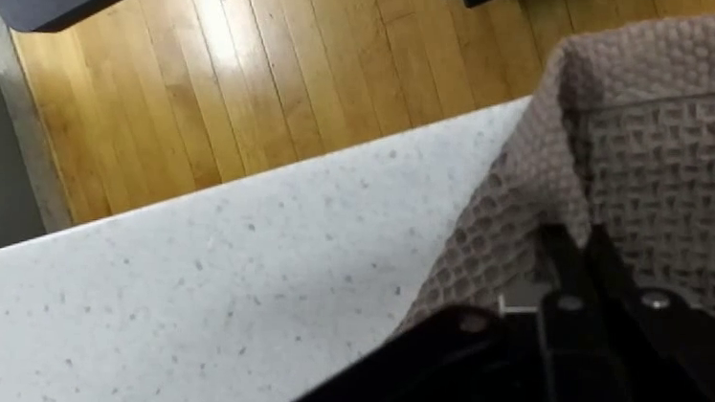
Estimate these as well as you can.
Along the viewing direction, how far away is the point at (703, 327)? A rough figure will do.
4 inches
Which one is more in the foreground, the point at (262, 261) or the point at (201, 130)?
the point at (262, 261)
From this vantage point, how far off is the point at (561, 343)? A rough figure will do.
4 inches
Quick check: how far is the point at (703, 327) from the point at (201, 130)? A rough figure will do.
52 inches
Camera-to-point at (683, 31) range? A rough figure will do.
6 inches
Tell me the distance from the viewpoint to the point at (283, 299). A rough figure will do.
9 inches
What's the depth of the point at (267, 254) in this frame? A rough figure will do.
9 inches
